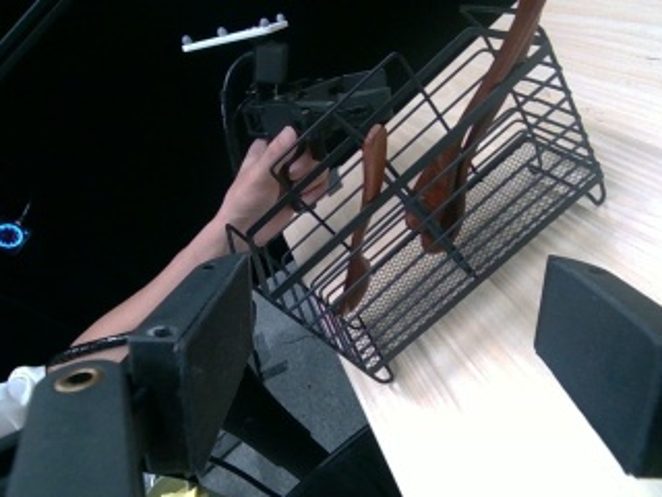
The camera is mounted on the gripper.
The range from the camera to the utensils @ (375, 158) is 21.2 cm.
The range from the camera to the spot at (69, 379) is 6.4 cm.
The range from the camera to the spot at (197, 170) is 111.2 cm.
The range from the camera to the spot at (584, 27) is 41.2 cm.
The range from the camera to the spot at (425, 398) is 29.8 cm.
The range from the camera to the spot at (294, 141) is 33.5 cm.
